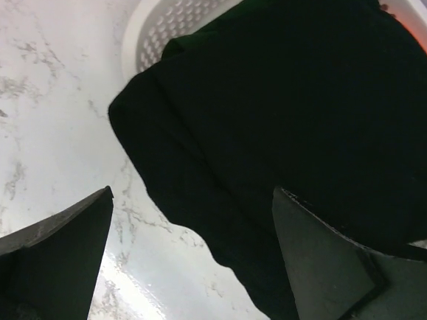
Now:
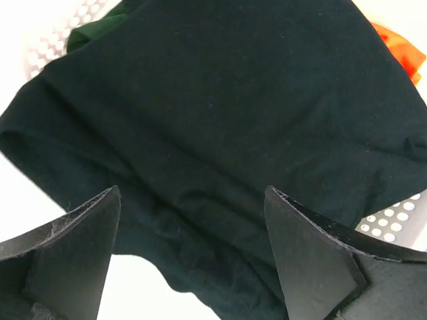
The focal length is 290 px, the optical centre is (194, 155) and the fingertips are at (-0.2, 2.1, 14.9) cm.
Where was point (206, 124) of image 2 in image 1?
[268, 129]
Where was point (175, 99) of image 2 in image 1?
[246, 104]
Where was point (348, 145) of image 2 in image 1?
[395, 169]
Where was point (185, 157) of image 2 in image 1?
[245, 152]
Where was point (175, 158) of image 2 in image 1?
[237, 151]
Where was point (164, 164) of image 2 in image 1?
[228, 154]
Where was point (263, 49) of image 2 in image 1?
[328, 75]
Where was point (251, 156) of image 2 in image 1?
[302, 162]
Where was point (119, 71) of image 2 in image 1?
[205, 76]
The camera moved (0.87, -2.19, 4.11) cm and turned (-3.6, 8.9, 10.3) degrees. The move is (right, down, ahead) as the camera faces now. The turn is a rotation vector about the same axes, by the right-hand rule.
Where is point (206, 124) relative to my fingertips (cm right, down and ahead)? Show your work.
Match in image 1: (268, 129)
Lens distortion: small
Corrected for the turn = (268, 129) rotated by (3.6, -8.9, -10.3) degrees = (215, 103)
Shift in y = 103 - 124 = -21 px
Pixels from centre = 103 - 155 = -52 px
Depth = (focal length · move down - pixels from centre · move ahead) / shift = (290 · (-2.19) - (-52) · 4.11) / (-21) = (-635.1 - (-213.72)) / (-21) = -421.38 / (-21) = 20.1 cm
Right of the camera = (x - centre x) · depth / focal length = (206 - 194) · 20.1 / 290 = 0.8 cm
Down from the camera = (y - centre y) · depth / focal length = (124 - 155) · 20.1 / 290 = -2.1 cm
From the fingertips = (right, down, depth) - fingertips = (0.8, -2.1, 20.1) - (-0.2, 2.1, 14.9) = (1.0, -4.2, 5.2) cm
Between the fingers? no
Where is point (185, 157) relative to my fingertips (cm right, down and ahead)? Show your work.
Match in image 1: (245, 152)
Lens distortion: small
Corrected for the turn = (245, 152) rotated by (3.6, -8.9, -10.3) degrees = (197, 129)
Shift in y = 129 - 157 = -28 px
Pixels from centre = 129 - 155 = -26 px
Depth = (focal length · move down - pixels from centre · move ahead) / shift = (290 · (-2.19) - (-26) · 4.11) / (-28) = (-635.1 - (-106.86)) / (-28) = -528.24 / (-28) = 18.9 cm
Right of the camera = (x - centre x) · depth / focal length = (185 - 194) · 18.9 / 290 = -0.6 cm
Down from the camera = (y - centre y) · depth / focal length = (157 - 155) · 18.9 / 290 = 0.1 cm
From the fingertips = (right, down, depth) - fingertips = (-0.6, 0.1, 18.9) - (-0.2, 2.1, 14.9) = (-0.4, -2.0, 4.0) cm
Between the fingers? no
